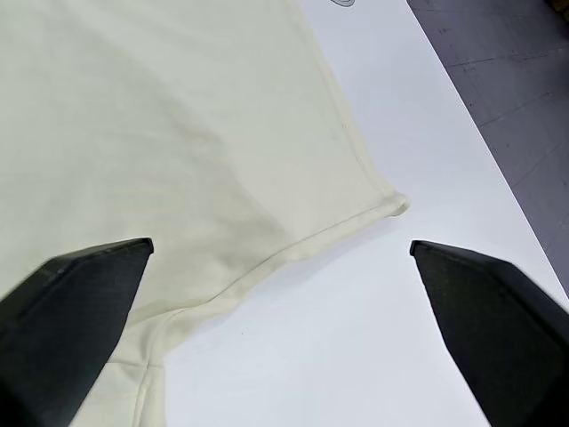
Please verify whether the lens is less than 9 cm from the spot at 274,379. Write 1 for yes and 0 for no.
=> 0
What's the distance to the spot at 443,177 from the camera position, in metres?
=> 0.311 m
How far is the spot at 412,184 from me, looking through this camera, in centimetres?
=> 28.6 cm
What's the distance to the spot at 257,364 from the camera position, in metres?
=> 0.172 m
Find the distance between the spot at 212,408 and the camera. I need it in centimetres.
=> 15.5 cm
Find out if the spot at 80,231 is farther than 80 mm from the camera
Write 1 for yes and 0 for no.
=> 1
